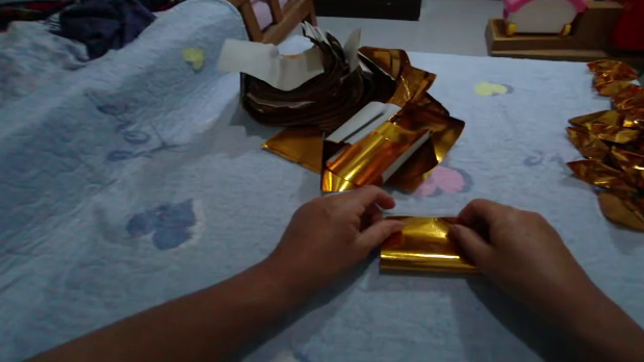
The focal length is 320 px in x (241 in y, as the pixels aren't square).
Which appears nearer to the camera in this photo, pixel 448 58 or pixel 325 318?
pixel 325 318

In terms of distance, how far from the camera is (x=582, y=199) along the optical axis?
12.87 inches

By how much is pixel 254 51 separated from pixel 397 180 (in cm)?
27.9

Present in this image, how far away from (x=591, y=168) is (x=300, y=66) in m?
0.404

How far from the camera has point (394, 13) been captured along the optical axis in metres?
1.588

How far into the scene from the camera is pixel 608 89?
0.404 m

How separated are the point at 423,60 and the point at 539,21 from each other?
668 mm

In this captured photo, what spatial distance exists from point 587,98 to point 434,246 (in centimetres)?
39.0

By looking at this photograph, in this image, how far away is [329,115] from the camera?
420 millimetres

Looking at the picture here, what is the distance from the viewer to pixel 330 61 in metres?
0.373

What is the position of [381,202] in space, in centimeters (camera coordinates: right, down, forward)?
(5.7, 2.6, 31.8)

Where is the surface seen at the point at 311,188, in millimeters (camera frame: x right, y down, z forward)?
(-10, 10, 389)

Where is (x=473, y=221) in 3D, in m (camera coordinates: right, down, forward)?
(0.143, 0.051, 0.307)

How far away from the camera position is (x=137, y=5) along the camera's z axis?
52.3 cm

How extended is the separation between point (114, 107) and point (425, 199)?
0.408 m

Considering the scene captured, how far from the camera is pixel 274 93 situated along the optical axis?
0.405 meters

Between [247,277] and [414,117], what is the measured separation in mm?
290

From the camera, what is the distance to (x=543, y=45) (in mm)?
874

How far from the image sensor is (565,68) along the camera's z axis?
1.485 feet
